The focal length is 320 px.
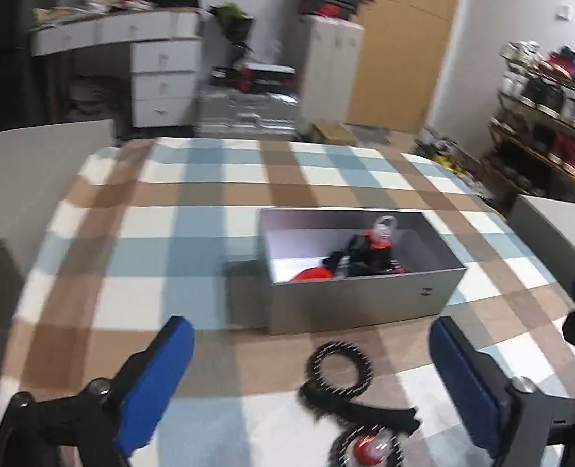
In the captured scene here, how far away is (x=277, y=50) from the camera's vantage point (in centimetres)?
152.6

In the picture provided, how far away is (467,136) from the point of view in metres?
1.953

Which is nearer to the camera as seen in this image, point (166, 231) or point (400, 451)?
point (400, 451)

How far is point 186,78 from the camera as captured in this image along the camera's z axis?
1423 mm

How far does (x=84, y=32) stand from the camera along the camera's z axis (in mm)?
1098

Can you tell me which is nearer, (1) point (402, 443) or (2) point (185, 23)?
(1) point (402, 443)

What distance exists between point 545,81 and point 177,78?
1846 millimetres

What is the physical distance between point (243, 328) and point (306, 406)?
8.6 cm

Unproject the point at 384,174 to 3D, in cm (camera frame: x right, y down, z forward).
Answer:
(17.9, -10.9, 55.9)

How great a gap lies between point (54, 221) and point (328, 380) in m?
0.357

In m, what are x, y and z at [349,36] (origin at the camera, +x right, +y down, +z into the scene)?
(0.300, -1.018, 1.386)

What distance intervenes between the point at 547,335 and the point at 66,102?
220.6cm

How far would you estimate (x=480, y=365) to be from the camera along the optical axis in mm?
74

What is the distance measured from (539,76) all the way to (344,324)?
168.6 cm

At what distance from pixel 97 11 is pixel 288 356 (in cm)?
175.8

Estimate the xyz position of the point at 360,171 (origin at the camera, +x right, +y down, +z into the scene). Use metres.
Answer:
(0.130, -0.112, 0.553)

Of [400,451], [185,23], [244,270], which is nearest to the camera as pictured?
[400,451]

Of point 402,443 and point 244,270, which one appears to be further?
point 244,270

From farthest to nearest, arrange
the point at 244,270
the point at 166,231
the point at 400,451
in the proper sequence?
1. the point at 166,231
2. the point at 244,270
3. the point at 400,451

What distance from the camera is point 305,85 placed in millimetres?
1515

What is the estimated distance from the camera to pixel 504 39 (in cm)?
144.4

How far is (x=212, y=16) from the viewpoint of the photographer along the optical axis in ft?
5.059

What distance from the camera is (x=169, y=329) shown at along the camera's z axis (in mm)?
96
